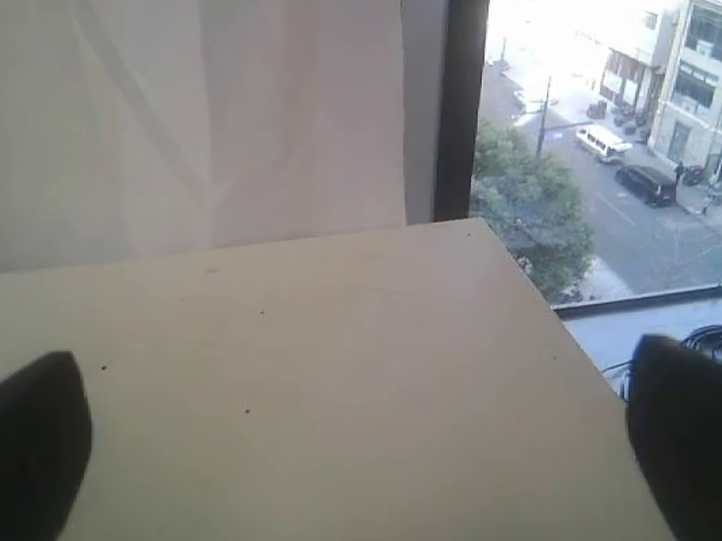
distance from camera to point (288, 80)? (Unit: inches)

18.8 inches

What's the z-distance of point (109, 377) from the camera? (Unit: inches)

14.7 inches

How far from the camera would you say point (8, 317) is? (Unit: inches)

16.4 inches

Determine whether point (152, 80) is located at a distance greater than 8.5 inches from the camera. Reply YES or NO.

YES

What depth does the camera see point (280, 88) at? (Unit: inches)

18.9 inches

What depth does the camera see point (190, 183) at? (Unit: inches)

19.8 inches

